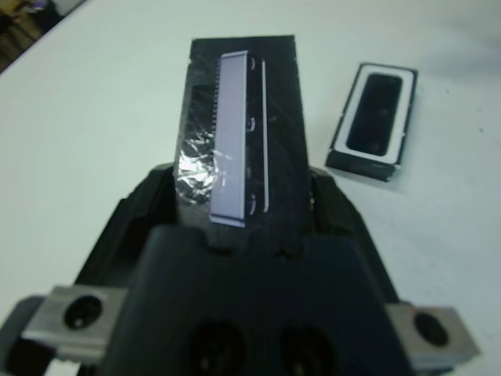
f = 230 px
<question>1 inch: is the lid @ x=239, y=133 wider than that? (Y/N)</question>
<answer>Y.</answer>
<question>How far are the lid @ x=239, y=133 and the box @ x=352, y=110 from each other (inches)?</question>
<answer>5.7</answer>
